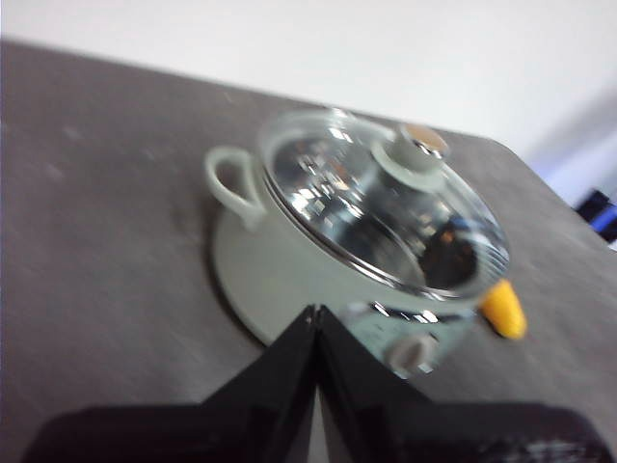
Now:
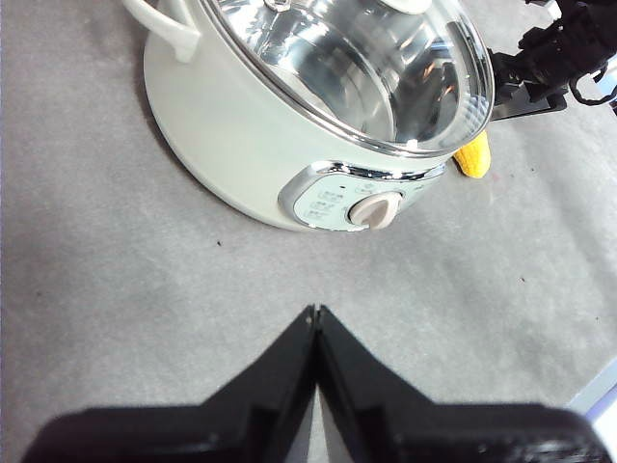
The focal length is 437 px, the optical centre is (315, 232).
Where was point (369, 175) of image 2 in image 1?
[404, 316]
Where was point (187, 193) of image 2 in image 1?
[240, 344]
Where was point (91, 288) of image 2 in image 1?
hidden
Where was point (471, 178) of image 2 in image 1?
[508, 339]
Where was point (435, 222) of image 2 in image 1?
[477, 381]
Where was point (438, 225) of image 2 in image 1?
[480, 384]
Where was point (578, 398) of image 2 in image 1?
out of view
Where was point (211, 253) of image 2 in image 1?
hidden
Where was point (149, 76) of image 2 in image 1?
[219, 245]
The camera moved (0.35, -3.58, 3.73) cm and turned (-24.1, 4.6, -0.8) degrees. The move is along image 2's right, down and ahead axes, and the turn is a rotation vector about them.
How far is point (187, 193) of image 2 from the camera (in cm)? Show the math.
In image 1: (240, 344)
Lens distortion: small
With the camera's turn undone = (240, 344) rotated by (24.1, -4.6, 0.8) degrees = (204, 156)
Disparity in y = 156 - 193 = -37 px
Pixels from centre = 156 - 232 = -76 px
Depth = (focal length × move down - pixels from centre × move ahead) / disparity = (437 × (-3.58) - (-76) × 3.73) / (-37) = (-1564.46 - (-283.48)) / (-37) = -1280.98 / (-37) = 34.6 cm
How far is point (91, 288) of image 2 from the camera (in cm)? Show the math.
In image 1: hidden, so can't triangulate
Depth ≈ 28.2 cm
